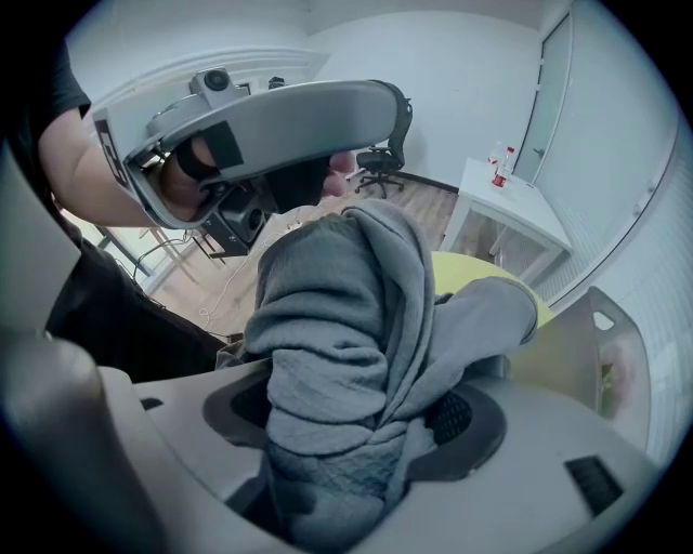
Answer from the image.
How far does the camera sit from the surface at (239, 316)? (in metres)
Roughly 1.181 m.

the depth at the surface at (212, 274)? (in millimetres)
Roughly 1456 mm.

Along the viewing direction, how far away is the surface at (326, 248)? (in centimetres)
I'd say 9.9 cm.

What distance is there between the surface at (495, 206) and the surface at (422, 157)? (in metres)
The distance is about 2.053 m.

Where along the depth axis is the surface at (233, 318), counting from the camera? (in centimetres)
117.0 cm, roughly.

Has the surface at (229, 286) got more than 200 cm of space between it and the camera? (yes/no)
no

